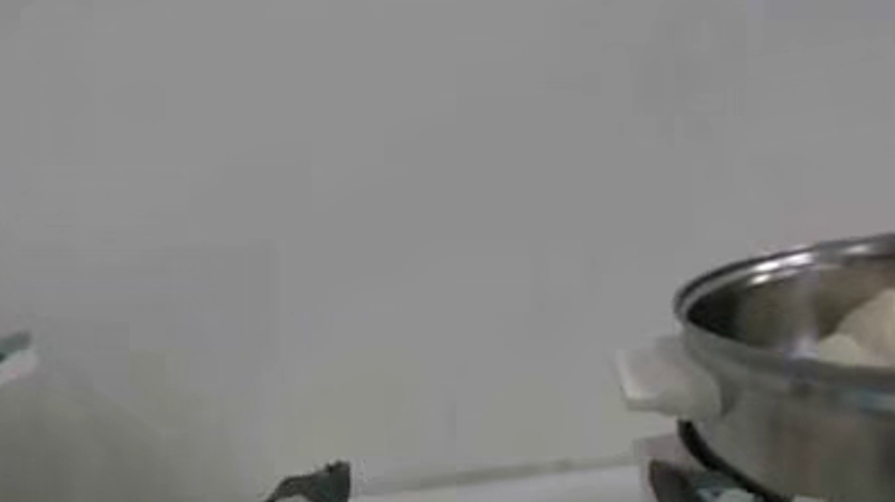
Let's figure out how wide the handle is.
Answer:
approx. 4.7 cm
